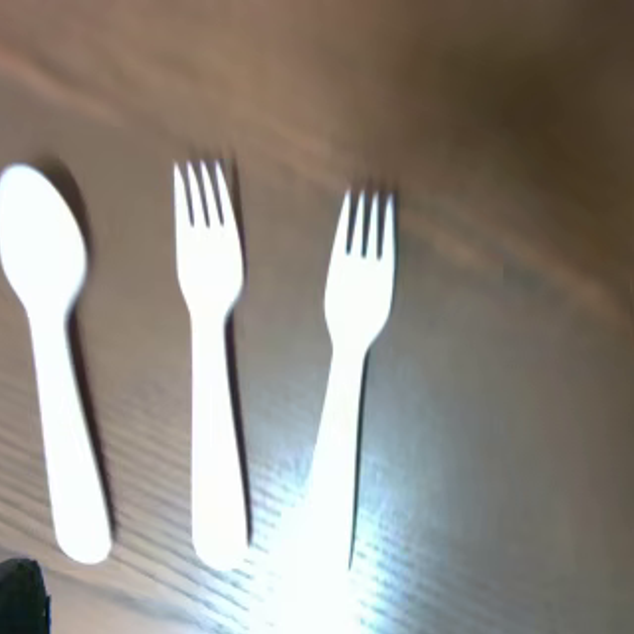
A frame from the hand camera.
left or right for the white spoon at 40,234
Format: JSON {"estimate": "left"}
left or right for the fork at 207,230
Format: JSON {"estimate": "left"}
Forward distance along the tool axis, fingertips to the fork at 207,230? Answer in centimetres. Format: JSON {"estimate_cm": 17.7}
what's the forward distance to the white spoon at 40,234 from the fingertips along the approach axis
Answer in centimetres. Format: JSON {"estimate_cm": 17.8}
